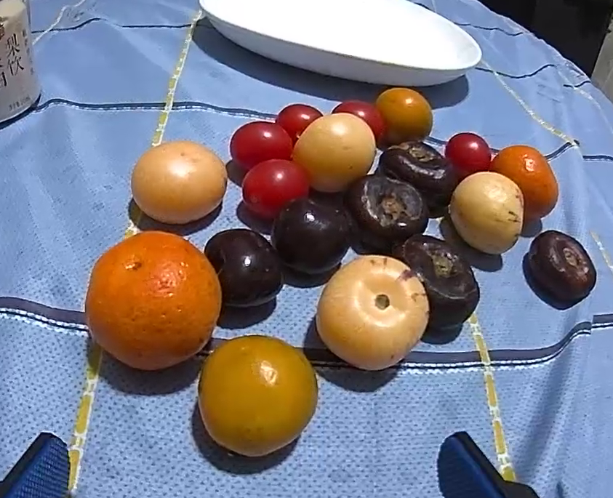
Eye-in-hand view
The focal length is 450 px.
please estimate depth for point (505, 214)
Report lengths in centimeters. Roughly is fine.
The camera is 20 centimeters from point (505, 214).
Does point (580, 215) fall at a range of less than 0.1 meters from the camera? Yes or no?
No
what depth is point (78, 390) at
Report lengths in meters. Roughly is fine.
0.14 meters, roughly.
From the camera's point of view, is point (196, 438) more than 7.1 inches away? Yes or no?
No
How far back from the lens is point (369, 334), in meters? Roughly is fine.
0.15 meters.
